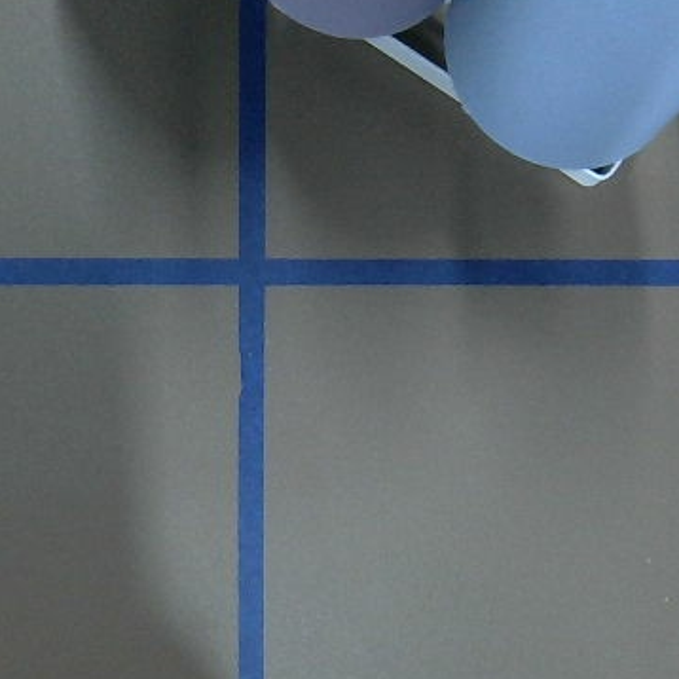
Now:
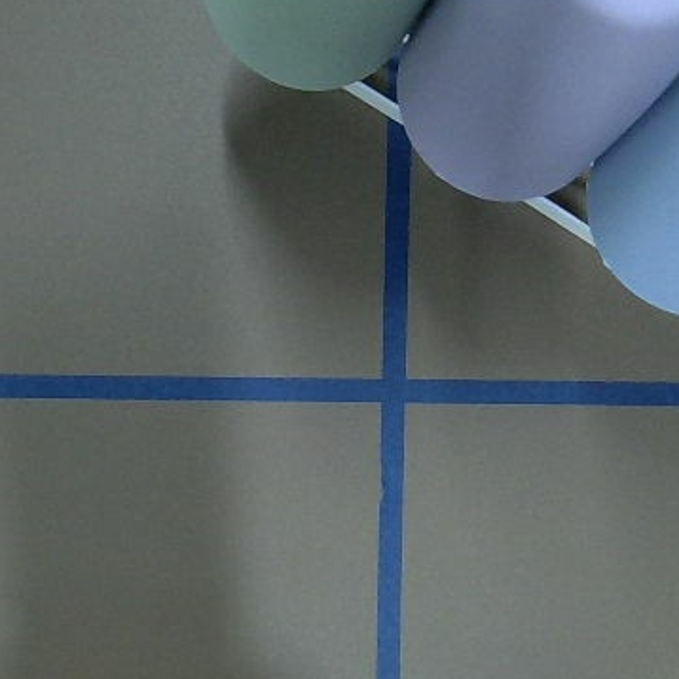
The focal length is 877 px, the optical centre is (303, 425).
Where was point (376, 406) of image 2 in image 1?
[233, 289]
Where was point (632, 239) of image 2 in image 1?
[484, 71]
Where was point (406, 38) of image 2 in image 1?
out of view
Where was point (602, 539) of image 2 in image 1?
[478, 431]
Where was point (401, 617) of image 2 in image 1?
[263, 519]
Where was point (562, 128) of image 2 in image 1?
out of view
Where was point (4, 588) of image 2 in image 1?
out of view
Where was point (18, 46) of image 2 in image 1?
out of view
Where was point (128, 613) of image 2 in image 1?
out of view
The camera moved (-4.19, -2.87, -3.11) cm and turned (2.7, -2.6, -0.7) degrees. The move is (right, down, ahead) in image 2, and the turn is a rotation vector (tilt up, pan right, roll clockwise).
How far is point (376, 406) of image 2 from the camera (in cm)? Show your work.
Same point in image 1: (233, 289)
Lens distortion: small
With the camera's turn undone = (233, 289) rotated by (-2.7, 2.6, 0.7) degrees = (275, 331)
Parallax in x = 275 - 376 = -101 px
Pixels from centre = 275 - 303 = -28 px
Depth = (focal length * move right - pixels from centre * move ahead) / parallax = (877 * (-4.19) - (-28) * (-3.11)) / (-101) = (-3674.63 - 87.08) / (-101) = -3761.71 / (-101) = 37.2 cm
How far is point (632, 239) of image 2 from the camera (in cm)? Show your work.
Same point in image 1: (484, 71)
Lens distortion: small
With the camera's turn undone = (484, 71) rotated by (-2.7, 2.6, 0.7) degrees = (526, 117)
Parallax in y = 117 - 239 = -122 px
Pixels from centre = 117 - 425 = -308 px
Depth = (focal length * move down - pixels from centre * move ahead) / parallax = (877 * (-2.87) - (-308) * (-3.11)) / (-122) = (-2516.99 - 957.88) / (-122) = -3474.87 / (-122) = 28.5 cm
